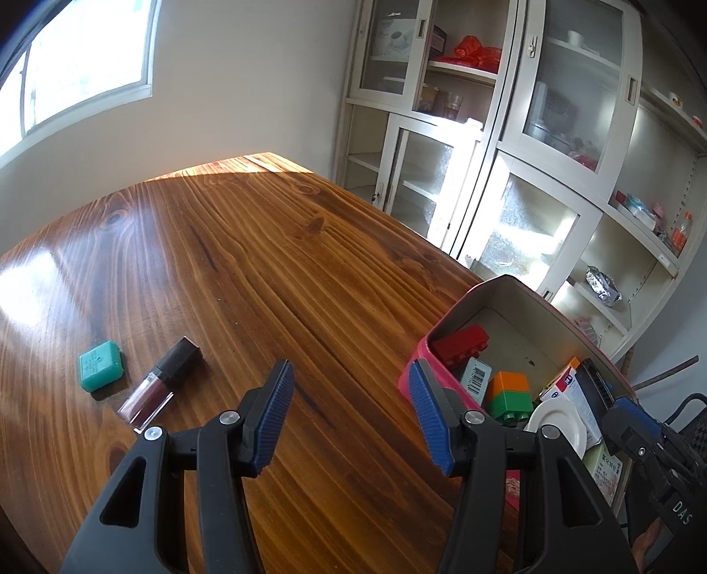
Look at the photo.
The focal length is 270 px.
camera depth of the surface at (163,284) (centimeters):
26.0
closer: the surface at (288,94) or the surface at (166,168):
surface at (166,168)
the surface at (440,313) camera depth (centimeters):
28.9
the surface at (391,413) depth value (centimeters):
19.8
camera-to-surface at (332,157) distance (centimeters):
142.0
measured depth of the surface at (288,264) (centimeters):
31.4
